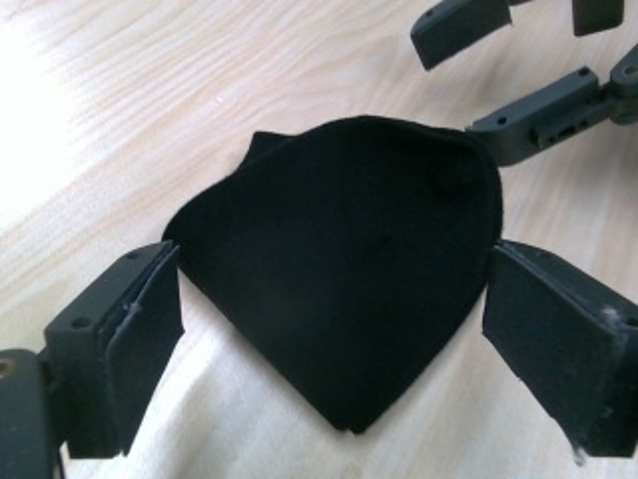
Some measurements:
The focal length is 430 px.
Operator: How broad is the black fabric?
[A] 16.4 cm [B] 9.6 cm
Robot: [B] 9.6 cm
Operator: Work out how far the black fabric is from the camera's viewpoint.
[A] 7.9 cm [B] 4.2 cm [C] 14.8 cm [D] 2.3 cm
Robot: [C] 14.8 cm
